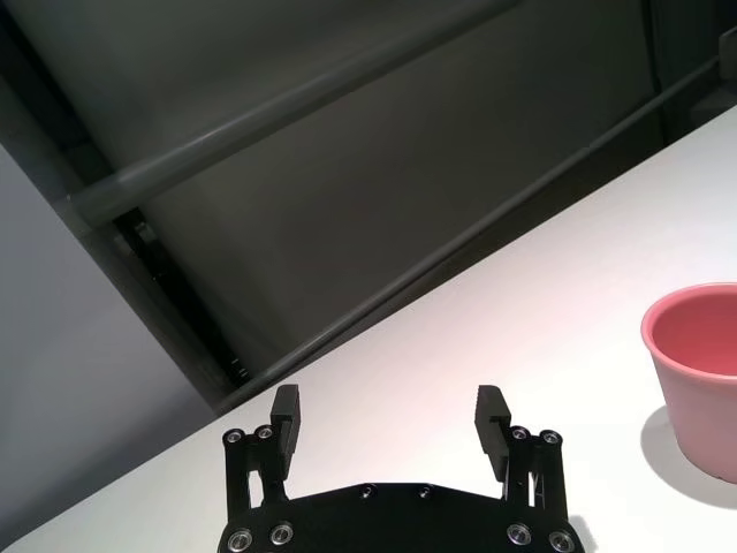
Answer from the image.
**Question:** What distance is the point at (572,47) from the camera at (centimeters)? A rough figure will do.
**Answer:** 108 centimeters

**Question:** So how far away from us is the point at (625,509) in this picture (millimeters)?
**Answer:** 231 millimeters

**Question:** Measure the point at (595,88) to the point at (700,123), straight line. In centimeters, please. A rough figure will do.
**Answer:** 27 centimeters

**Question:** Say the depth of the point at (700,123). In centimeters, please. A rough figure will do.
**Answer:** 98 centimeters

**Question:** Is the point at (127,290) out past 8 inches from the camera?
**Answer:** Yep

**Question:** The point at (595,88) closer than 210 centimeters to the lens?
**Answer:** Yep

